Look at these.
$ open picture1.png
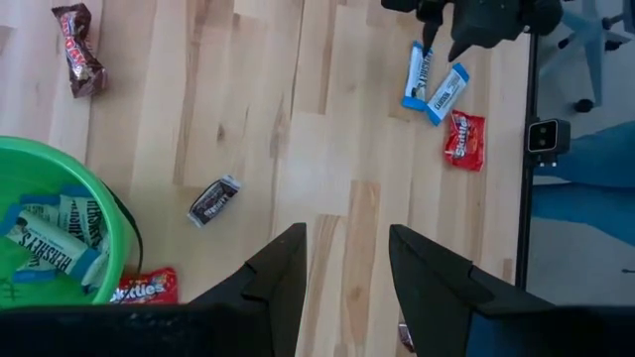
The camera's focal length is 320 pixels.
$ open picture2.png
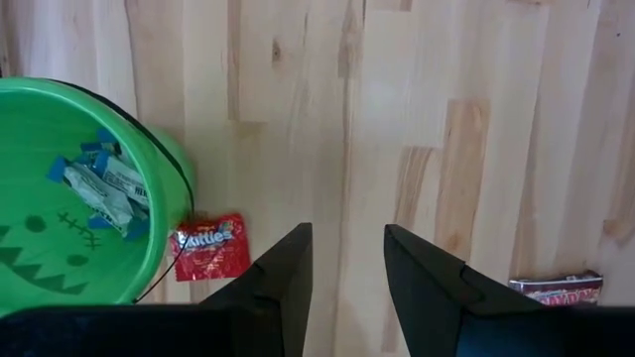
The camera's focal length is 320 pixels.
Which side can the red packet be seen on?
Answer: left
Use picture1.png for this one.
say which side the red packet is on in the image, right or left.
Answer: left
